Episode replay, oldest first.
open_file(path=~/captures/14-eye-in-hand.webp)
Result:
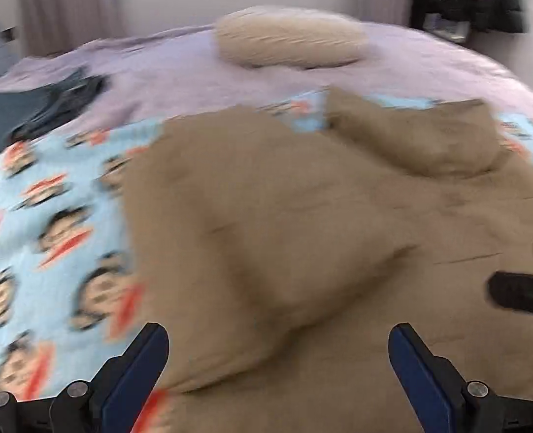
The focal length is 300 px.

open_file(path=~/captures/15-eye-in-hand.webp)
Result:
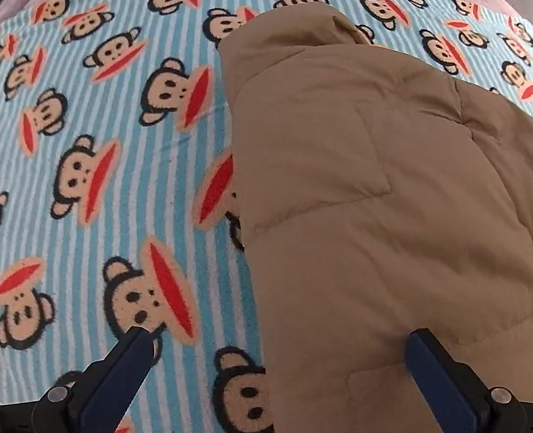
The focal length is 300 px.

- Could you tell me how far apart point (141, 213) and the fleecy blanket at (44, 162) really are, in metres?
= 0.127
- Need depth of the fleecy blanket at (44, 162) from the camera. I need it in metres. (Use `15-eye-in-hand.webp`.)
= 0.230
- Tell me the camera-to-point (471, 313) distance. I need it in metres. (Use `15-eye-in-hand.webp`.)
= 0.110
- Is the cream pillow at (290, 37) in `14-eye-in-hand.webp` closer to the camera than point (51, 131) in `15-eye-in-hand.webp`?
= no
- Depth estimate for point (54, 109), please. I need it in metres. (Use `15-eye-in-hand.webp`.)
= 0.254
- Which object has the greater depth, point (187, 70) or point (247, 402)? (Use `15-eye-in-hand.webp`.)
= point (187, 70)
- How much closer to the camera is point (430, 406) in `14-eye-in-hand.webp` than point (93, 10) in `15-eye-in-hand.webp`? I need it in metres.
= 0.236
